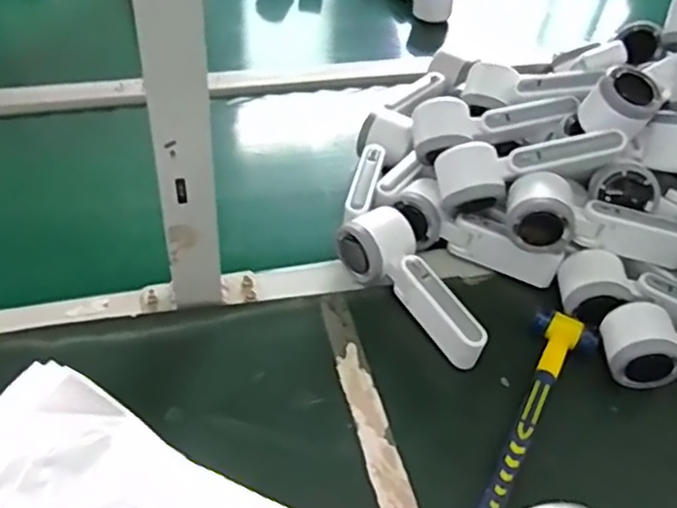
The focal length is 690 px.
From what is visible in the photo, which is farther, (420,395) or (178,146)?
(420,395)

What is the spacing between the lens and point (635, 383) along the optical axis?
0.580 metres

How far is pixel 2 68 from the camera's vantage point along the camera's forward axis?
47.31 inches

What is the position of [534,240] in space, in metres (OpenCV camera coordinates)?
(0.174, -0.012, 0.617)

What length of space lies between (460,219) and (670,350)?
0.212 m

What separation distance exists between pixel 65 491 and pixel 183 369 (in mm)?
139

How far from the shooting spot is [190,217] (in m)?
0.526

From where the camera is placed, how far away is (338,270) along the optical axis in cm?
65.8

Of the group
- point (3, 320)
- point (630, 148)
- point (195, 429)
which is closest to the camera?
point (195, 429)

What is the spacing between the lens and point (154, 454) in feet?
1.511

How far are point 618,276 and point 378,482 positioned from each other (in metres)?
0.292

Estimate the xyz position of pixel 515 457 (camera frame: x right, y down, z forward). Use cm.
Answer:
(13.2, 15.2, 51.7)

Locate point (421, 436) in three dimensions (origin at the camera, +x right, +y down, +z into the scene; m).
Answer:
(0.066, 0.145, 0.550)

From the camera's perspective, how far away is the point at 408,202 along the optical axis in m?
0.662

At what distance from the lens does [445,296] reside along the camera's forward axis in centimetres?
58.5

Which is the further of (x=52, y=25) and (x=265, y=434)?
(x=52, y=25)

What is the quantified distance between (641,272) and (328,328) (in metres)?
0.290

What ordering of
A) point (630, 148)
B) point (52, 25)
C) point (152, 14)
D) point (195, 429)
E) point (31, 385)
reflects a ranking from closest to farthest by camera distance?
point (152, 14) < point (31, 385) < point (195, 429) < point (630, 148) < point (52, 25)

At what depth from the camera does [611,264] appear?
0.628m

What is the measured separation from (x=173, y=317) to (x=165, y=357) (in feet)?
0.136

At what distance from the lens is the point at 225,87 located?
2.778ft

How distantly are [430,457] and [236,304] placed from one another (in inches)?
8.16
